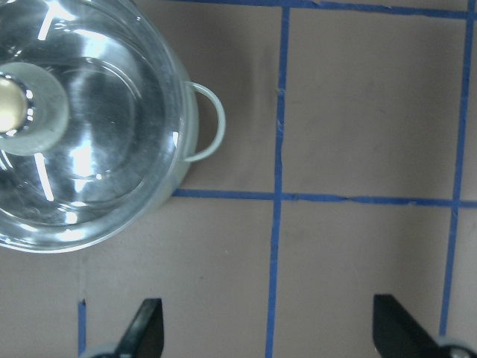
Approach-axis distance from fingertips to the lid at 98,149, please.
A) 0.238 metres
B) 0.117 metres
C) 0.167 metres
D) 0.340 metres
A)
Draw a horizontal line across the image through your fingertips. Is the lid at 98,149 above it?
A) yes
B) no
A)
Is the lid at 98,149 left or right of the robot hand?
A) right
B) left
B)
